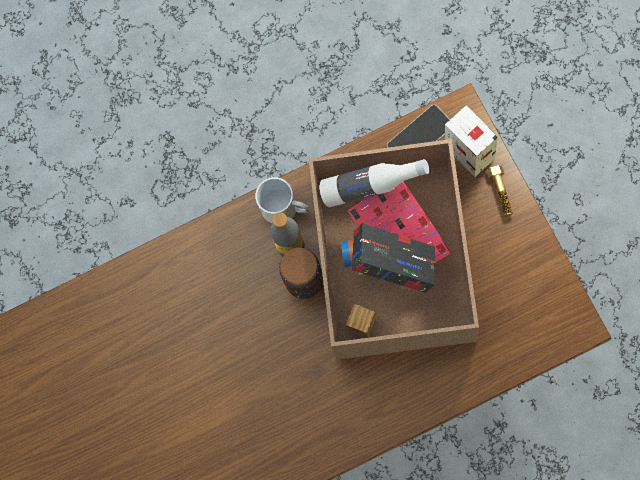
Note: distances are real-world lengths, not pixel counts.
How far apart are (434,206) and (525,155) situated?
2.565 feet

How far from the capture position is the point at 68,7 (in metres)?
4.14

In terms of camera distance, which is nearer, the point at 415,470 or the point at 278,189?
the point at 278,189

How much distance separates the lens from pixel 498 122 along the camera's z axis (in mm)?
3966

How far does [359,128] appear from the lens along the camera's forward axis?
3.99 meters

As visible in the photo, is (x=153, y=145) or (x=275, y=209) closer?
(x=275, y=209)

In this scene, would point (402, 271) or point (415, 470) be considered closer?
point (402, 271)

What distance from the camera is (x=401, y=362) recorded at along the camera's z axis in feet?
10.36

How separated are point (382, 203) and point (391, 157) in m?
0.10

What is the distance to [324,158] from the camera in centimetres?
310.1

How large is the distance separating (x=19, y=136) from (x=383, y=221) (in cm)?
136.7

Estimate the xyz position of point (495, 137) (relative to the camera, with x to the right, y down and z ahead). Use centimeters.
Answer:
(36.5, -21.3, 309.3)

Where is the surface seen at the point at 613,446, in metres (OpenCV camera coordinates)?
(0.738, 0.519, 3.741)

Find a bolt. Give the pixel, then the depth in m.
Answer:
(500, 188), 3.206 m

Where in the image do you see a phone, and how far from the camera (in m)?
(422,128), 3.269 m

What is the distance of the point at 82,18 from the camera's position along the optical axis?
4132 mm

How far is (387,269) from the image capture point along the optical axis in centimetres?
298.5

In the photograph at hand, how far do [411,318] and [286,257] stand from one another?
309mm

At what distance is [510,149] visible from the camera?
12.946ft
